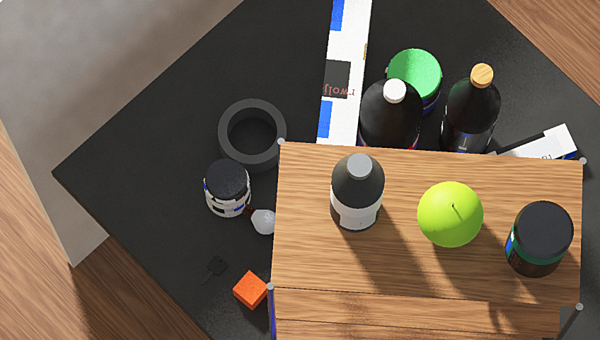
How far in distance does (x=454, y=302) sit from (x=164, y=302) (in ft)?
3.760

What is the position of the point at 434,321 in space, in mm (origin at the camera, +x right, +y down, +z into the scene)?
(185, 208, 2502)

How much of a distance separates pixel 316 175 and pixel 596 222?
577 mm

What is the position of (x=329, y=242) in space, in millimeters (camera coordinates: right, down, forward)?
(38, 93, 2338)

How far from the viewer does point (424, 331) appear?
269.1 cm

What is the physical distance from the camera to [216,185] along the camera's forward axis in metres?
2.659

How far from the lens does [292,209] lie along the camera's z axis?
2351 mm

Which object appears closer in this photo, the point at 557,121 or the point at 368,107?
the point at 368,107

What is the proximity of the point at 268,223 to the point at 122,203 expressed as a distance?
22.9cm

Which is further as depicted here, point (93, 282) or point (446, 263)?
point (93, 282)

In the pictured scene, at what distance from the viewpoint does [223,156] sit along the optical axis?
2769 mm

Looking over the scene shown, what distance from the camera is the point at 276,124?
2742 mm

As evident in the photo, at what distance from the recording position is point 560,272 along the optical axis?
7.634 ft

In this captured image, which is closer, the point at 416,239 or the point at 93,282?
the point at 416,239

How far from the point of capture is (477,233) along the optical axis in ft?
7.550

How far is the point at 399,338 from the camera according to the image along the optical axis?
2688mm
